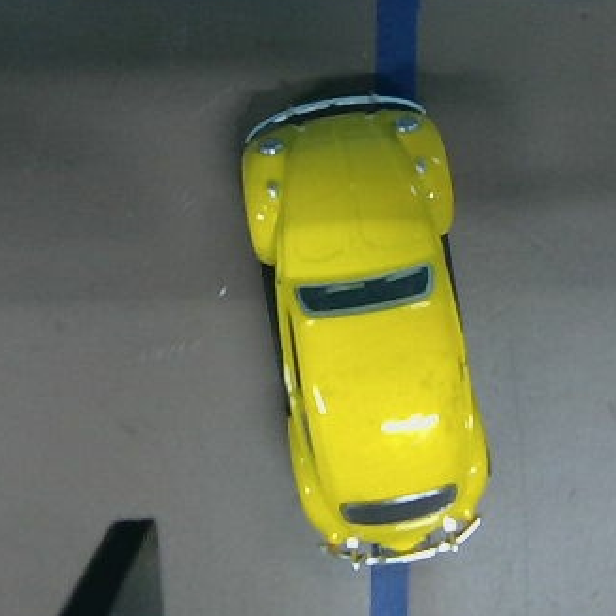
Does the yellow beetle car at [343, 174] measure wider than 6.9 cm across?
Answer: no
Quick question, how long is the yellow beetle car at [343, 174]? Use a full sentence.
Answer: Measured end to end, the yellow beetle car at [343, 174] is approximately 11.2 cm.
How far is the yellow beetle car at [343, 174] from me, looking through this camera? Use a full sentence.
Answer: In this image, the depth of the yellow beetle car at [343, 174] is roughly 19.5 cm.
